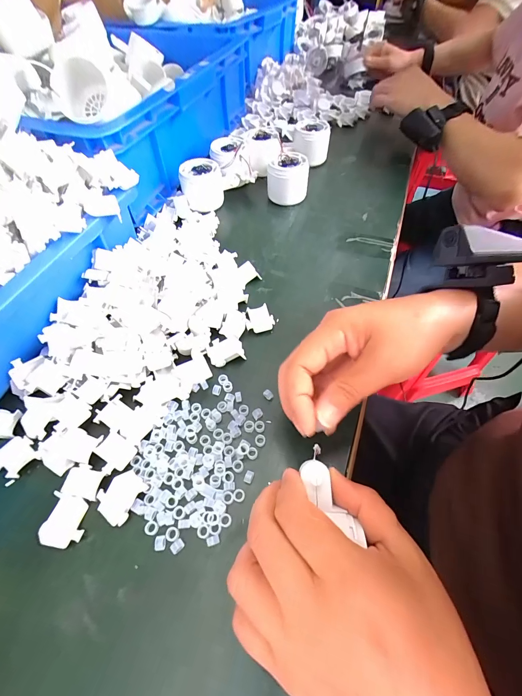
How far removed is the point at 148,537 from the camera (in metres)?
0.217

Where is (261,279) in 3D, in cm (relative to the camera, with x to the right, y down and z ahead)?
(0.0, -8.2, 36.3)

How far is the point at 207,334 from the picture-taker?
296 millimetres

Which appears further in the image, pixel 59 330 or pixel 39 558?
pixel 59 330

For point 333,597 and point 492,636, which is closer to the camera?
point 333,597

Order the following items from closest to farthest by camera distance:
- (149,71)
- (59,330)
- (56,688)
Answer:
(56,688) < (59,330) < (149,71)

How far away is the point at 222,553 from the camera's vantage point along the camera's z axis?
213 mm

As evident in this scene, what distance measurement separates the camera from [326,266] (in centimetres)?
37.3

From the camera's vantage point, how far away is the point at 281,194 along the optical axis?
0.441 meters

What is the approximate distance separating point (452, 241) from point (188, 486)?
0.883 ft

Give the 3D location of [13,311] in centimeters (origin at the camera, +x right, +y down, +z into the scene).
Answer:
(-21.6, -3.1, 26.6)

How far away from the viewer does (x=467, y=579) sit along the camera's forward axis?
10.34 inches

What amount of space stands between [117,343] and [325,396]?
0.630ft

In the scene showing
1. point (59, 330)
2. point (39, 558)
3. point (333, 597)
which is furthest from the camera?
point (59, 330)

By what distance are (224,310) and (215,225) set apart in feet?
0.484

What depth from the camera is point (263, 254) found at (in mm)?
389

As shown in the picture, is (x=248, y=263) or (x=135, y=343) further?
(x=248, y=263)

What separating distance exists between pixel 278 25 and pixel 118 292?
0.802 m

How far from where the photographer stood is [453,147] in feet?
1.500

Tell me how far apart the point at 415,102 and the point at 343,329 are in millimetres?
622

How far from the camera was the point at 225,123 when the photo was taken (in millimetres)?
546

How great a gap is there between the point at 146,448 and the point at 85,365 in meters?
0.095

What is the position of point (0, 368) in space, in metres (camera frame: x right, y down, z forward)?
(-0.227, 0.018, 0.266)
